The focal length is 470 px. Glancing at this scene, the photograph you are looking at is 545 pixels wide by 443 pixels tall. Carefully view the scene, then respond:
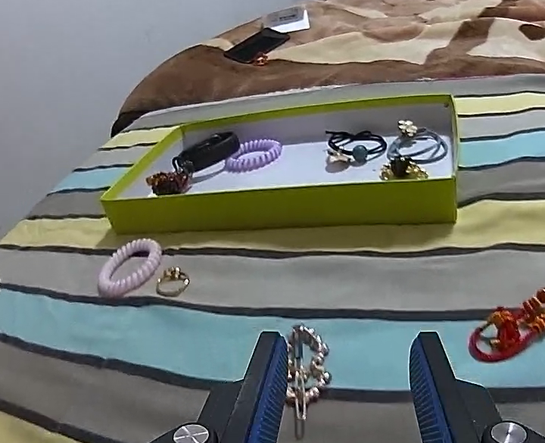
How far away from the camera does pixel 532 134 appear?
13.32 inches

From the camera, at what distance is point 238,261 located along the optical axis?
0.994 feet

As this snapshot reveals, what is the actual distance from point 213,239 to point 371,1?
113.2cm

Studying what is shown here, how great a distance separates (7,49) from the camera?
1341 millimetres

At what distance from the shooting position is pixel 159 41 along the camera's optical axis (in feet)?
5.702

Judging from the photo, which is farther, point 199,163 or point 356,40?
point 356,40

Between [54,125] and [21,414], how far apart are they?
1.533m

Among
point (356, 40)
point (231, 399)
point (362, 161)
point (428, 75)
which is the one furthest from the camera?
point (356, 40)

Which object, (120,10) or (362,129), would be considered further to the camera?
(120,10)

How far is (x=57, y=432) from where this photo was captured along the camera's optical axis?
215 millimetres

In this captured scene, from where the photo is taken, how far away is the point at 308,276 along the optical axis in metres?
0.274

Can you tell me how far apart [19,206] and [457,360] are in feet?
5.492

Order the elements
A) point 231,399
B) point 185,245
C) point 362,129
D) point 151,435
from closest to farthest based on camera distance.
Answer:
1. point 231,399
2. point 151,435
3. point 185,245
4. point 362,129

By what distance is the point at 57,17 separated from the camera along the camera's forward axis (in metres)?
1.431

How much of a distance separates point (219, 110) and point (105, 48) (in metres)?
1.263

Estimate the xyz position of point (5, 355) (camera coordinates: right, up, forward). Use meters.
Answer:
(-0.194, -0.092, 0.285)

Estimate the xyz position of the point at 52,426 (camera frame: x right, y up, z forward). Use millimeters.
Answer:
(-125, -110, 219)

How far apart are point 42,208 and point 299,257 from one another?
344 millimetres

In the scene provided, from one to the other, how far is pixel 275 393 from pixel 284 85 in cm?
75.5

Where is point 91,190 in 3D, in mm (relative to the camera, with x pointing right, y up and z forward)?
(-200, 34, 485)

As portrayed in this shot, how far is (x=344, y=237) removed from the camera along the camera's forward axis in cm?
29.6

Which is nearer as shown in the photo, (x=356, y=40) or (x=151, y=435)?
(x=151, y=435)

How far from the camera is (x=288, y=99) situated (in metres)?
0.551
